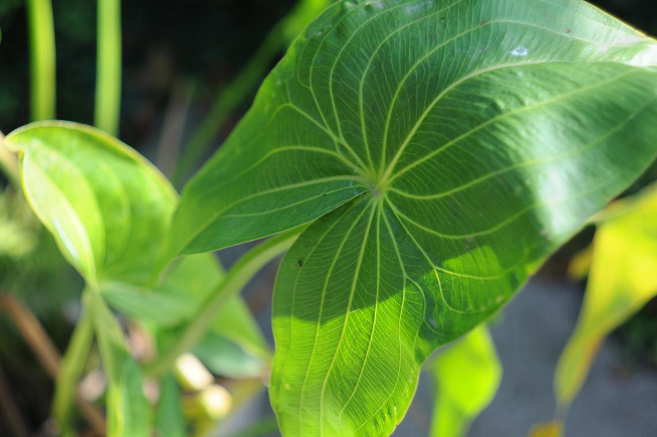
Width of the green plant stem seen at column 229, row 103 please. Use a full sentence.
The estimated width of the green plant stem seen at column 229, row 103 is 1.6 centimeters.
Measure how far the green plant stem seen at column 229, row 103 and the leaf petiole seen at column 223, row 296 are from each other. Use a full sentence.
The direct distance between the green plant stem seen at column 229, row 103 and the leaf petiole seen at column 223, row 296 works out to 29.7 centimeters.
